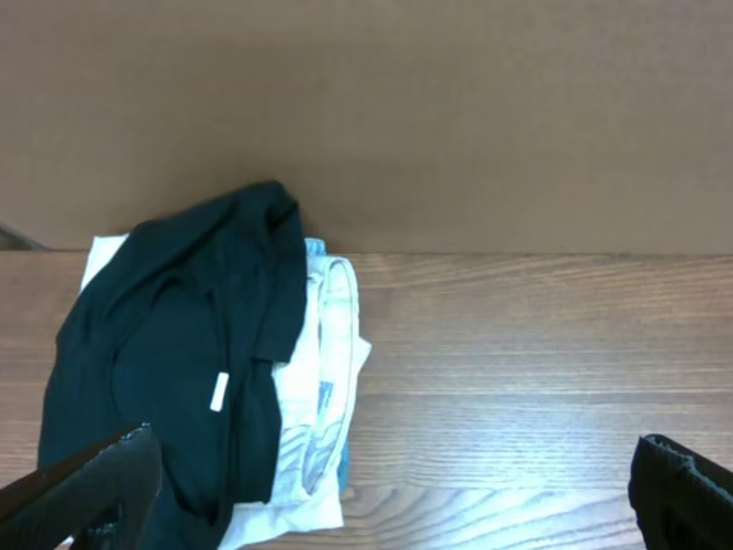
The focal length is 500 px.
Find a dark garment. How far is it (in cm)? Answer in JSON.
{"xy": [188, 312], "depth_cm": 39.4}
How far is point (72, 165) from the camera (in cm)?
42.1
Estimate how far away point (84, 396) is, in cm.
37.1
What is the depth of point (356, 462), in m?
0.48
